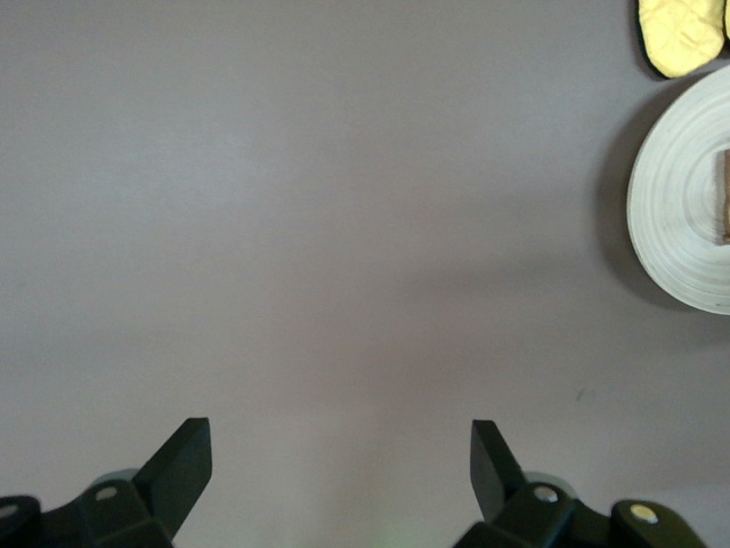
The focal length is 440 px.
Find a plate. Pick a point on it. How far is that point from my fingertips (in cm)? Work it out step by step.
Where the fingertips would meet: at (340, 446), depth ≈ 16.4 cm
Plate: at (675, 202), depth ≈ 54.1 cm
Forward = object depth - fingertip depth = 54.1 - 16.4 = 37.7 cm
Right of the fingertips ≈ 39.0 cm
Down from the fingertips ≈ -15.6 cm
Total distance = sqrt(forward^2 + right^2 + down^2) = sqrt(37.7^2 + 39.0^2 + (-15.6)^2) = 56.4 cm
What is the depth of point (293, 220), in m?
0.55
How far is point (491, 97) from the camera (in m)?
0.53
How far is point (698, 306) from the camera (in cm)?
54.6
